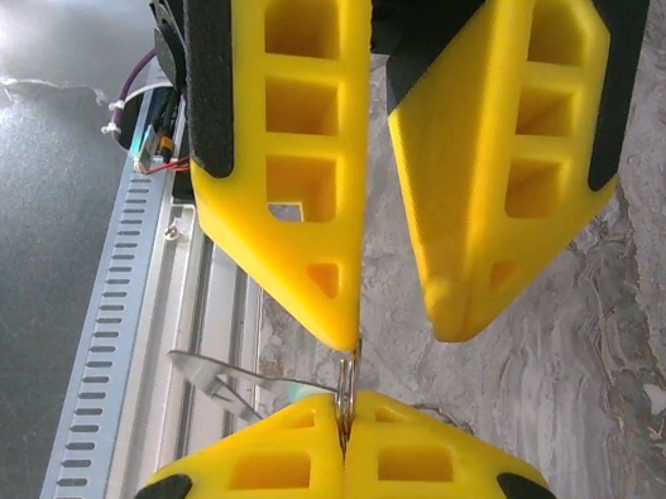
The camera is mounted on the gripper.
### is pixel (61, 397) behind pixel (341, 474) depth-wise
(Y/N)
Y.

### What's the straight distance from pixel (61, 397) over to pixel (314, 475)?
34.1 cm.

### Pixel (23, 149) is further than pixel (307, 469) by how much?
37.3 cm.

### How much distance separates the camera from pixel (144, 494)?
6.2 cm.

### For the log: distance between pixel (23, 149) and pixel (341, 474)?
49.0 cm.

### Distance of pixel (314, 475) from the lens?
6.6 cm.

### please estimate depth for pixel (498, 176)
8.0 cm.

